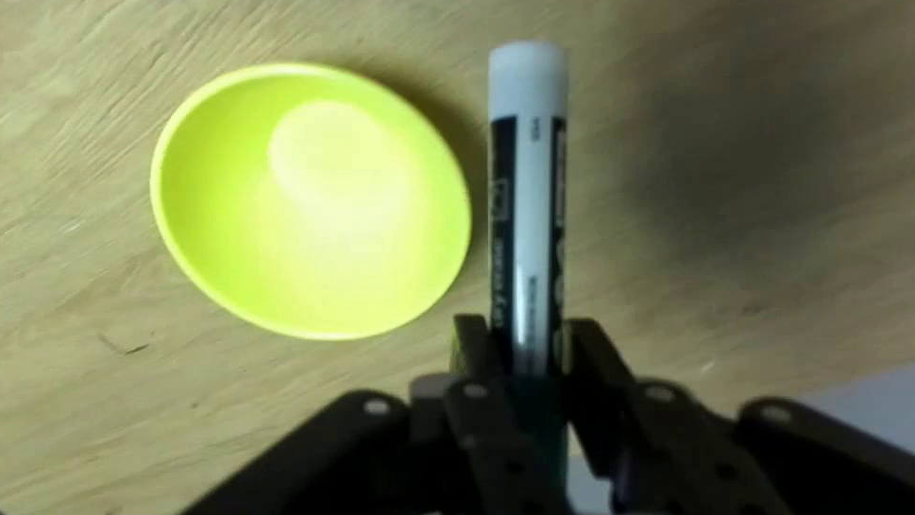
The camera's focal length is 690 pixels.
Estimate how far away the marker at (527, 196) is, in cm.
14.9
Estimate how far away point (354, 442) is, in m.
0.11
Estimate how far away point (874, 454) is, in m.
0.11
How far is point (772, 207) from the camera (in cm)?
42.1
